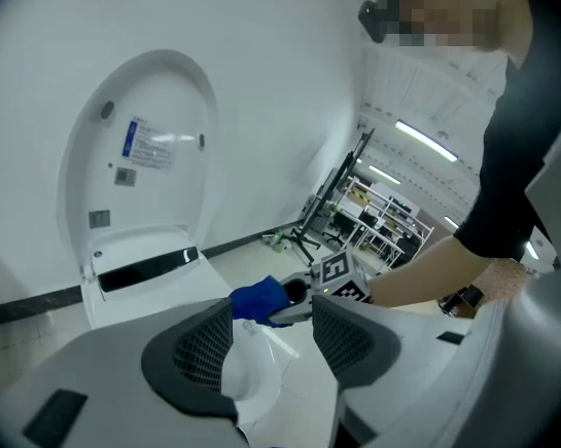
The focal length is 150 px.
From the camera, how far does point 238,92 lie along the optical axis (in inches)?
22.70

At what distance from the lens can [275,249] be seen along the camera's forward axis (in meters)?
2.056

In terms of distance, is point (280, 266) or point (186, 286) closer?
point (186, 286)

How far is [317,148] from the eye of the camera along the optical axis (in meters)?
1.880

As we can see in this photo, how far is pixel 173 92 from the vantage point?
0.267 m

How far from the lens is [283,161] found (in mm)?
1361

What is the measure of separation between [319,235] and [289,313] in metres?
3.376

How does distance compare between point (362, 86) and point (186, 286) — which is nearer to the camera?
point (186, 286)

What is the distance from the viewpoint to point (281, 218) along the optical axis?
7.539 feet

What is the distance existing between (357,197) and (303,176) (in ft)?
4.817

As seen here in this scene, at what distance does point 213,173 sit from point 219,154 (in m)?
0.068

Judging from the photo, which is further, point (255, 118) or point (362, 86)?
point (362, 86)

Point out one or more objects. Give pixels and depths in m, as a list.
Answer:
- cloth [258,301]: 0.279 m

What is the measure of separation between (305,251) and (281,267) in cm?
45.6

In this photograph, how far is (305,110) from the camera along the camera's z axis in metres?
1.136

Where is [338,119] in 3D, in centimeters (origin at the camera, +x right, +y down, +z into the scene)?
(84.1, -149.9, 192.2)

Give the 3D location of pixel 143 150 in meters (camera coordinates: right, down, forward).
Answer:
(-0.325, -0.176, 0.274)

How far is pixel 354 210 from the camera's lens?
2928 mm
